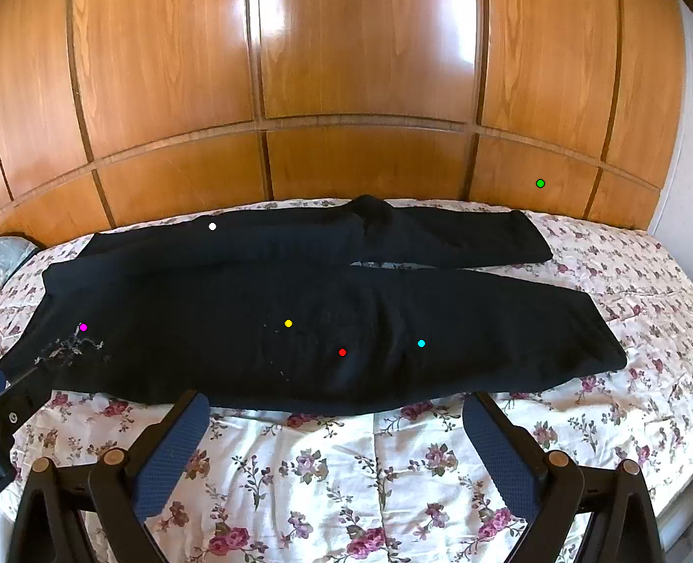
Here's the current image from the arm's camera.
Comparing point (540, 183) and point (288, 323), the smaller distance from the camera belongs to point (288, 323).
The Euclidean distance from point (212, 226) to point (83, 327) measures 237 mm.
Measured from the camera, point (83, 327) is 293 mm away.
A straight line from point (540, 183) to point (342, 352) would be 605 mm long.
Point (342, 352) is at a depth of 278 mm.
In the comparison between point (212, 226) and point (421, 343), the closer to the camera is point (421, 343).
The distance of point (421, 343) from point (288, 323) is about 135 mm.
